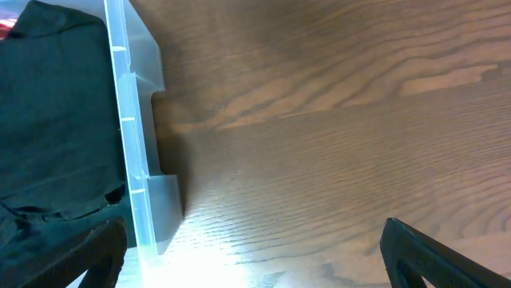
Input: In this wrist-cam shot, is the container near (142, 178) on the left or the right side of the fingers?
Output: left
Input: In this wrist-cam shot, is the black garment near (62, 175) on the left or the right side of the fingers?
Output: left
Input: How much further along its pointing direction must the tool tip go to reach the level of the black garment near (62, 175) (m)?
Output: Estimated 0.128m.
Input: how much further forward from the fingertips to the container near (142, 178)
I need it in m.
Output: Looks like 0.084m.
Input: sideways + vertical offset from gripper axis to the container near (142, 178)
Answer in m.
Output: The gripper should go 0.079m to the left and 0.029m down.
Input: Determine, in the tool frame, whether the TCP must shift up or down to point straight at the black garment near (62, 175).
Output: The gripper should go down.
